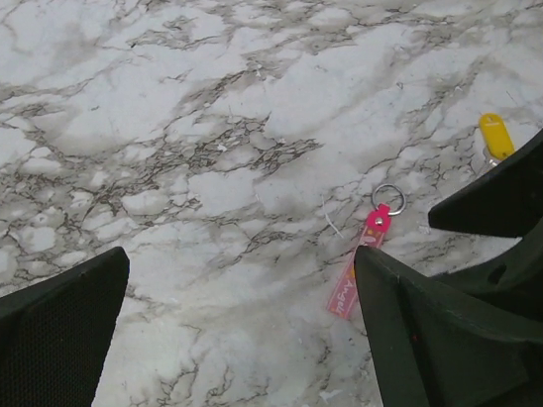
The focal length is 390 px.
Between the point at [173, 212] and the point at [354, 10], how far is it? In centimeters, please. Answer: Approximately 28.2 centimetres
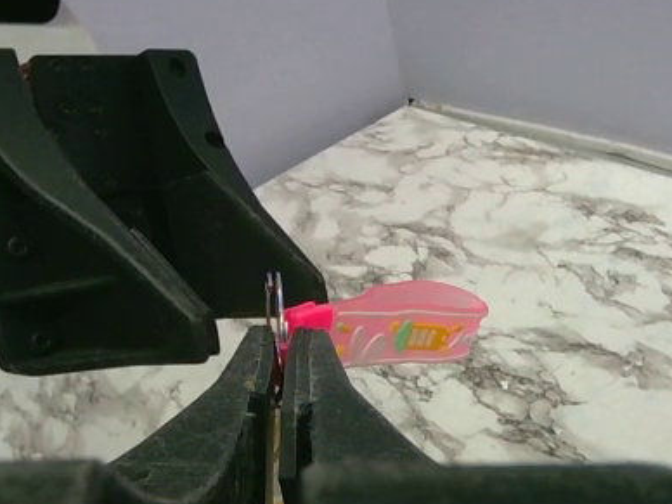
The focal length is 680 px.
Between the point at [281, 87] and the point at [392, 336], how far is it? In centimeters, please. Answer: Approximately 74.8 centimetres
